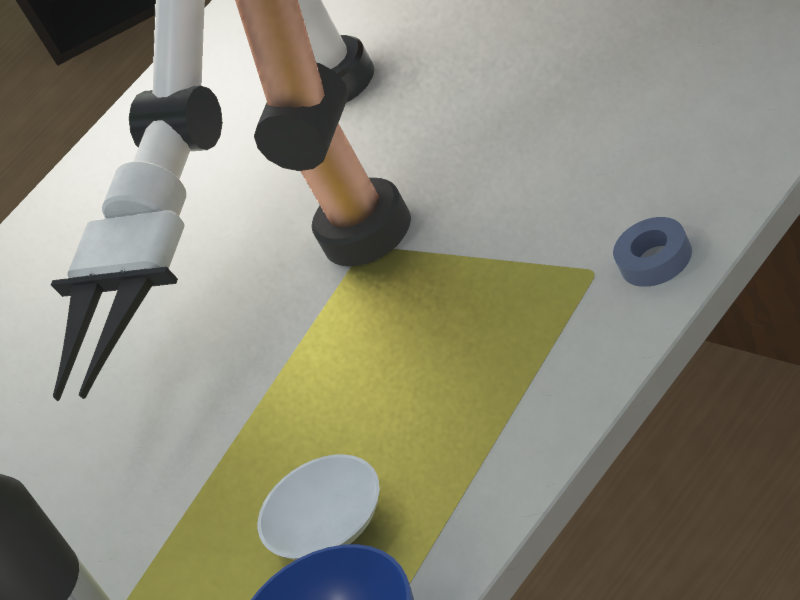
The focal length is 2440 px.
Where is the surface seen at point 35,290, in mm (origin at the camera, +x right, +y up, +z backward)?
(-352, 9, -2357)

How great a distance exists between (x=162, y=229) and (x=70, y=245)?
0.344 m

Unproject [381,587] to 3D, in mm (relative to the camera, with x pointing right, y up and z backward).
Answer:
(-14, -218, -1849)

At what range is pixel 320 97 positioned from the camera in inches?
82.25

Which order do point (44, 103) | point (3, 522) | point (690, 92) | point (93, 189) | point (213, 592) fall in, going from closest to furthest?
point (3, 522)
point (213, 592)
point (690, 92)
point (93, 189)
point (44, 103)

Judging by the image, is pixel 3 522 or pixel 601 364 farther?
pixel 601 364

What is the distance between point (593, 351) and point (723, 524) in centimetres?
72.1

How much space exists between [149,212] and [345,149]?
0.592 ft

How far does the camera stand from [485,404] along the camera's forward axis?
6.518 ft

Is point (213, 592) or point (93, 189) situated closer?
point (213, 592)

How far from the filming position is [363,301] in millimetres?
2144

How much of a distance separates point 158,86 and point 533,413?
0.468m

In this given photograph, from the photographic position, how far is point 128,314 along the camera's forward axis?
2037 millimetres

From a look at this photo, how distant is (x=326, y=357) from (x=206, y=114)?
0.243m

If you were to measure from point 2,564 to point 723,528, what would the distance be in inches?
43.54

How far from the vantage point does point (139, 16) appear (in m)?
3.878

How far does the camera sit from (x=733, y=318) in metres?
2.781

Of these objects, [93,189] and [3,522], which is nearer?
[3,522]

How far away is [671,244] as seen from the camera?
2.006m

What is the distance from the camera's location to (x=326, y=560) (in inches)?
73.19

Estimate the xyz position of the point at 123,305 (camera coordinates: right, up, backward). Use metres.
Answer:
(-0.231, -0.005, -2.042)

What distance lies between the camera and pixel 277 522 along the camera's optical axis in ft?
6.451

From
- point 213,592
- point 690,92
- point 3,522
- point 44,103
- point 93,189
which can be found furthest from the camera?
point 44,103
